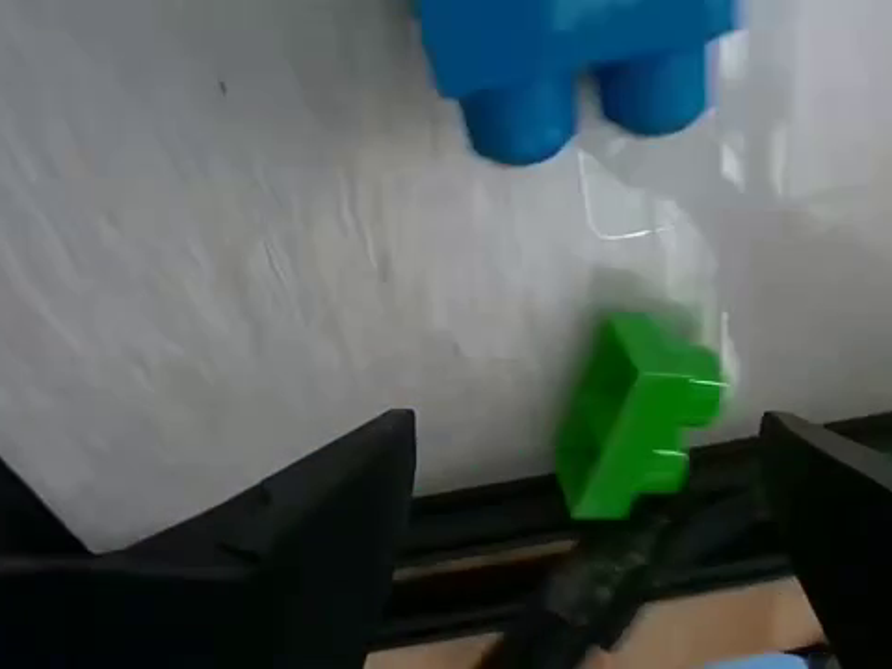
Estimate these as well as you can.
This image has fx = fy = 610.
Reading the photo row by row from the bottom, which of the blue two-stud block seen at x=510, y=47 or the green block seen at x=649, y=389 would you reach first? The green block
Would the left-right distance between the blue two-stud block seen at x=510, y=47 and the green block seen at x=649, y=389 start shrinking if the blue two-stud block seen at x=510, y=47 rolled toward the right of the picture? Yes
If a tape measure were stretched from the blue two-stud block seen at x=510, y=47 to the green block seen at x=649, y=389, which way would it unroll in the image, left or right? Right
Starting a slow downward pan at the top of the picture, which would a viewer see before the other: the green block seen at x=649, y=389 or the blue two-stud block seen at x=510, y=47? The blue two-stud block
